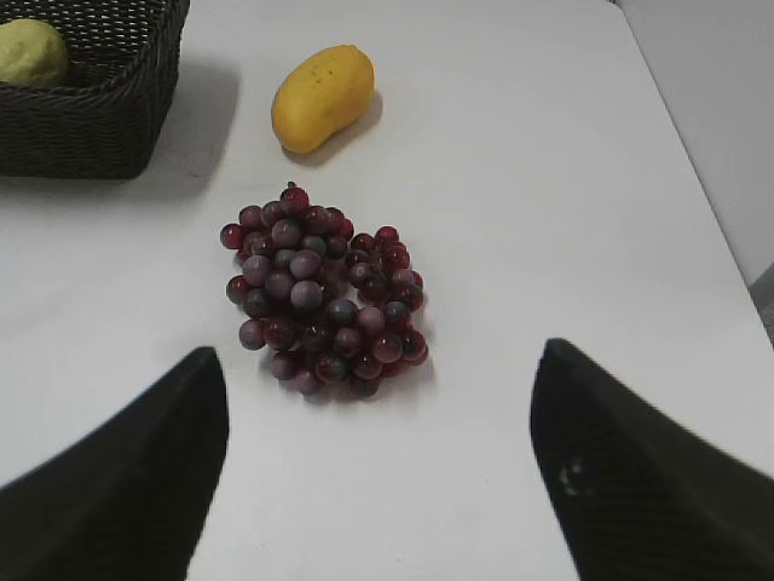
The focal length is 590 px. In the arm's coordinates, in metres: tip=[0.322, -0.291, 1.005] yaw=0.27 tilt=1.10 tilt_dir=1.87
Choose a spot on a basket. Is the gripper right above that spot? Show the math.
Basket: at (91, 121)
Spot straight below the gripper: below the picture
Error right in the picture ≈ -0.209 m
Error up in the picture ≈ 0.291 m
Picture right, in the arm's axes = (cos(yaw), sin(yaw)) = (cos(0.27), sin(0.27)) = (0.964, 0.267)
Picture up, in the arm's axes = (-sin(yaw), cos(yaw)) = (-0.267, 0.964)
Move = error right × picture right + error up × picture up = -0.209 × (0.964, 0.267) + 0.291 × (-0.267, 0.964) = (-0.279, 0.225) m
Target = tip + move = (0.322, -0.291) + (-0.279, 0.225) = (0.043, -0.066) m
Length of the move = √((-0.279)² + 0.225²) = 0.358 m
Lined up (within 0.02 m)? 0.358 ≥ 0.02, so no
